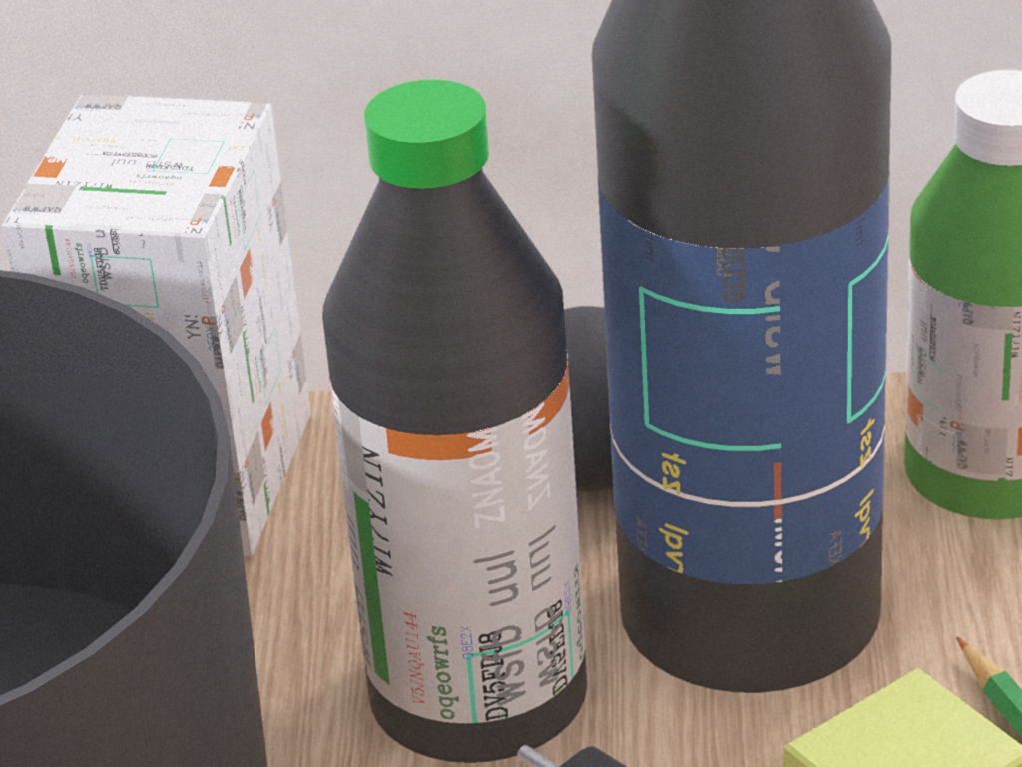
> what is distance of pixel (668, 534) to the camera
Maybe 78.6 cm.
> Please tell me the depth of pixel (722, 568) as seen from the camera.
It's about 78.4 cm away.
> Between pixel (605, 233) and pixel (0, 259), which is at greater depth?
Pixel (0, 259) is the farther one.
